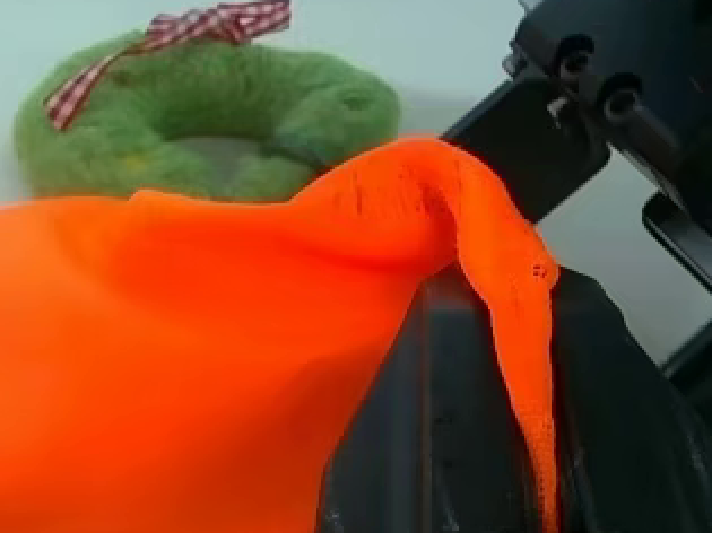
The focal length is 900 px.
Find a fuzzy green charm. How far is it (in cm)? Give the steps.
Position in the image: (313, 111)
Edges: (19, 112), (396, 121)
Span in pixels = √((396 - 19)² + (121 - 112)²) = 377 px
True span ≈ 8.2 cm
Distance = focal length · true span / span in pixels = 900 · 8.2 / 377 = 19.6 cm
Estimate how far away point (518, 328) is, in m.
0.080
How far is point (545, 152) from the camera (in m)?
0.134
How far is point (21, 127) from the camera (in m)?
0.193
